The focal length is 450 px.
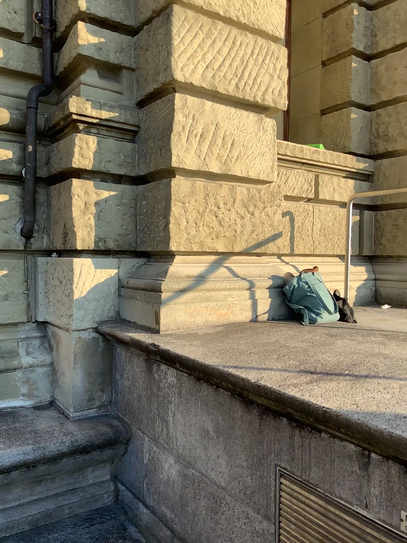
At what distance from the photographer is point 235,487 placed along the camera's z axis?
1.95 metres

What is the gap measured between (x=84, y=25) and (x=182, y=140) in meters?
1.10

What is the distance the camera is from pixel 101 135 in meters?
2.93

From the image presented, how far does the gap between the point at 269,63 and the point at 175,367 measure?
2.17 meters

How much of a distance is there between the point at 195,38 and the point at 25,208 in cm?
158

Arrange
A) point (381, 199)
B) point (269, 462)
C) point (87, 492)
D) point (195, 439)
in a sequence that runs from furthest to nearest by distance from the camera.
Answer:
point (381, 199)
point (87, 492)
point (195, 439)
point (269, 462)

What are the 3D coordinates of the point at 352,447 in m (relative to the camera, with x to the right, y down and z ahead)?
(0.48, 0.59, 1.45)

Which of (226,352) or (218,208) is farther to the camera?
(218,208)

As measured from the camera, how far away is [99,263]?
2.89 meters

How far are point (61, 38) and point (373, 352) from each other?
287cm

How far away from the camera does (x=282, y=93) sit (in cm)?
314

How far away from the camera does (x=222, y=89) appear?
2891 mm

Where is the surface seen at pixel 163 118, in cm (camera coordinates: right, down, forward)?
(-25, -94, 288)

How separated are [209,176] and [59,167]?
44.2 inches

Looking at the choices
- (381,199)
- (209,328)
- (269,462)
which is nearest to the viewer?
(269,462)

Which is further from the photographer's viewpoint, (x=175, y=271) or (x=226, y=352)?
(x=175, y=271)

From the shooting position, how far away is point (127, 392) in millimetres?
2838

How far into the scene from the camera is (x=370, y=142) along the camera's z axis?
4543mm

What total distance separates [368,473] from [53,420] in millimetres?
2039

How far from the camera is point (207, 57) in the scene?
282 centimetres

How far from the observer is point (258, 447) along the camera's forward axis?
1.82 metres

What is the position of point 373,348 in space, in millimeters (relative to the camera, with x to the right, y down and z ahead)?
(793, 383, 2092)

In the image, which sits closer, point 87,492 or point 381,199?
point 87,492
